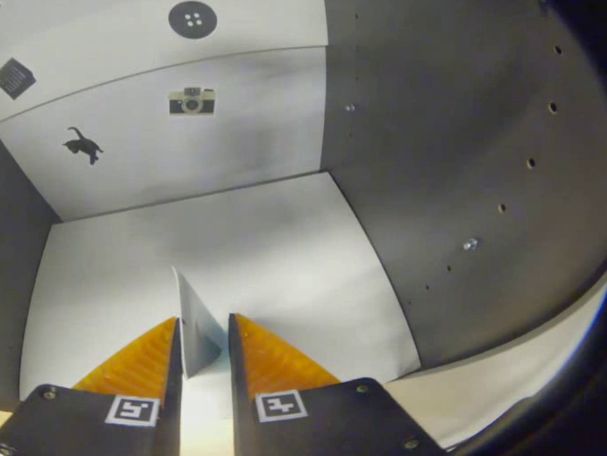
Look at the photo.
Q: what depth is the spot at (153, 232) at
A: 9.9 in
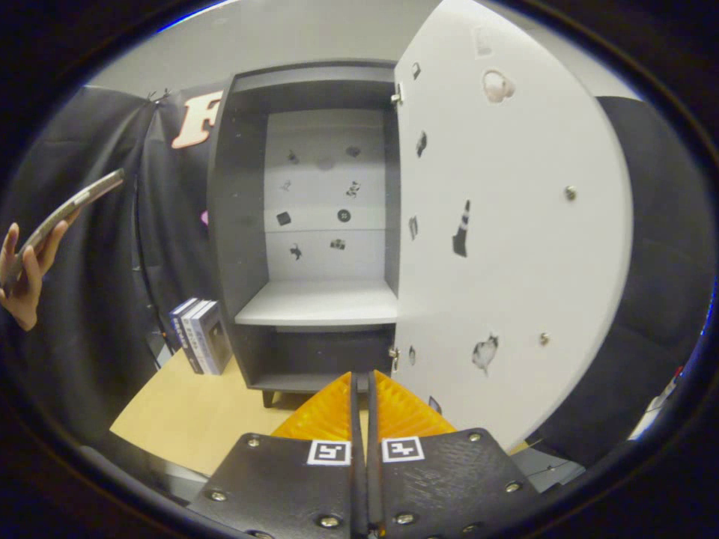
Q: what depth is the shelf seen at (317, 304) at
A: 20.9 in
